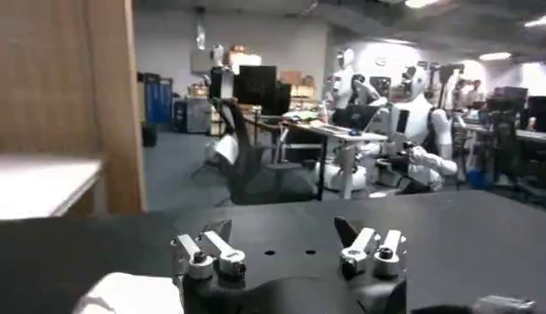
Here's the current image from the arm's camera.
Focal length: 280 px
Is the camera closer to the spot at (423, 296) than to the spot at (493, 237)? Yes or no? yes
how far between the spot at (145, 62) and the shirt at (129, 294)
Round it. About 271 inches apart.
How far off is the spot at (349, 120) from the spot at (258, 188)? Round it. Close to 36 inches.
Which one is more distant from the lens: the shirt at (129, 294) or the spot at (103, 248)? Farther: the spot at (103, 248)
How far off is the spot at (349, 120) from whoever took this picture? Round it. I'd say 84 inches.
